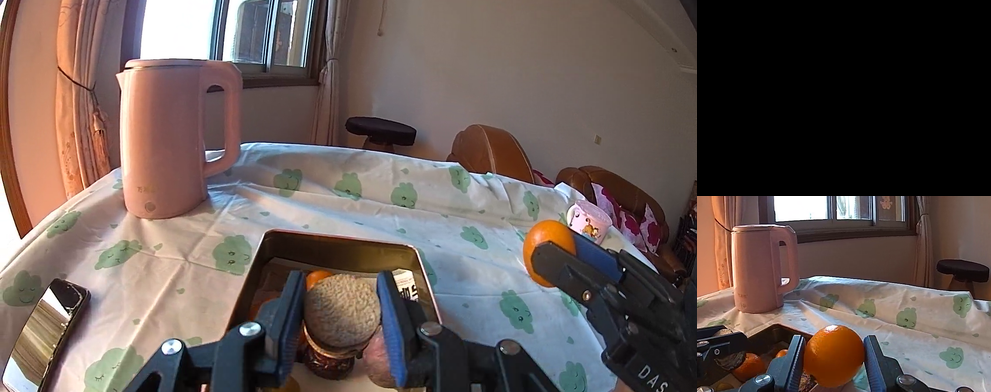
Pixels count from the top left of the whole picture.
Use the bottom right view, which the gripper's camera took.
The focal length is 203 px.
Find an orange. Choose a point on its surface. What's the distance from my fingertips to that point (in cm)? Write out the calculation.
Where the fingertips would meet: at (834, 344), depth ~ 12.9 cm
Orange: at (834, 356), depth ~ 10.5 cm
Ahead = object depth - fingertip depth = 10.5 - 12.9 = -2.4 cm
Right of the fingertips ~ 0.0 cm
Down from the fingertips ~ 0.0 cm
Distance = sqrt(ahead**2 + right**2 + down**2) = sqrt((-2.4)**2 + 0.0**2 + 0.0**2) = 2.4 cm
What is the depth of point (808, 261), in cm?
142.2
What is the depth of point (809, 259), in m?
1.423
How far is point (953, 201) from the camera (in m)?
1.992
